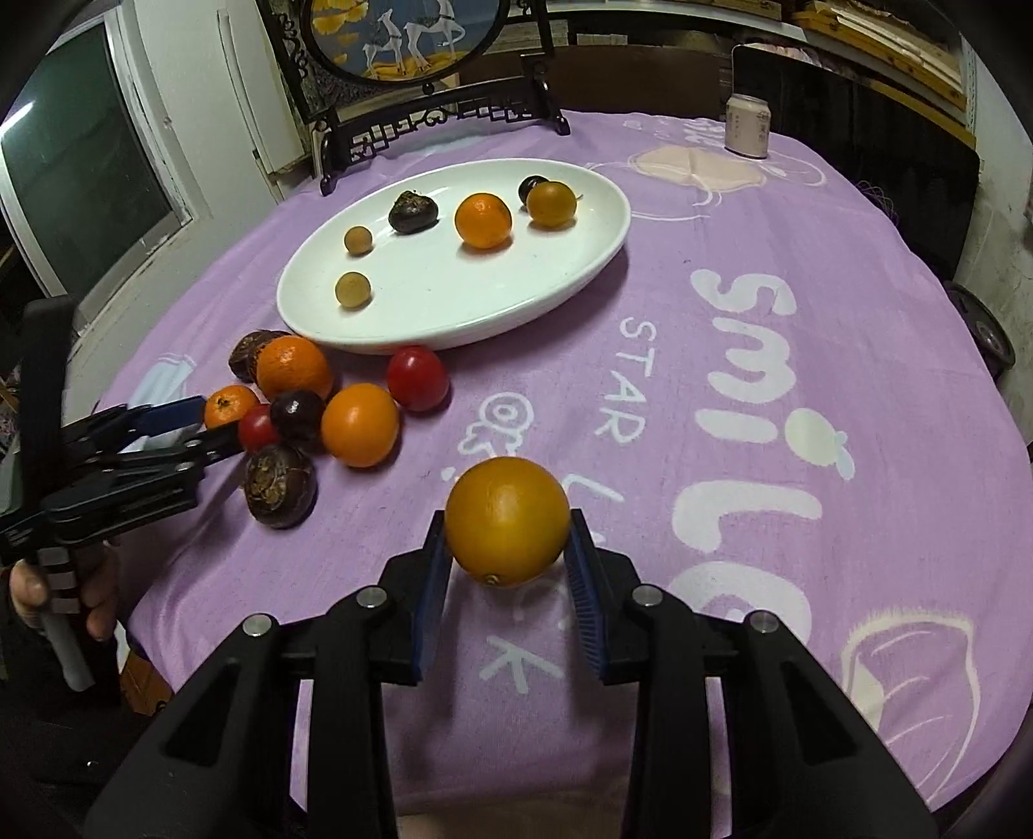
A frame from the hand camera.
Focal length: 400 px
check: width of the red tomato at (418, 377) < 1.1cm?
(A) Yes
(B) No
B
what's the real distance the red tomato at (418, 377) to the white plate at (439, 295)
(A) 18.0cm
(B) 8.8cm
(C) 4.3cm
B
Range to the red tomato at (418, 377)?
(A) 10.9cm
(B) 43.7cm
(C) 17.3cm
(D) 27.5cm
C
